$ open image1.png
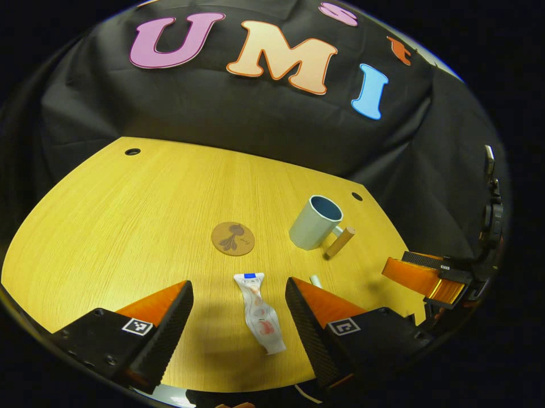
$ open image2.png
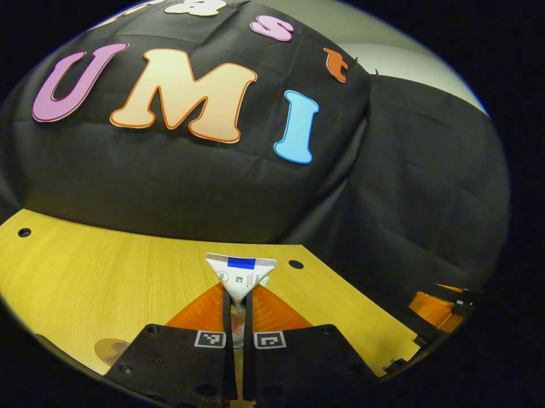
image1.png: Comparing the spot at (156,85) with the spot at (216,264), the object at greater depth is the spot at (156,85).
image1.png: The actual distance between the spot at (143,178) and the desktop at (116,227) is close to 19cm.
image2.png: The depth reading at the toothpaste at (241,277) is 11cm.
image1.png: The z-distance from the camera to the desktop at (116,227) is 25cm.
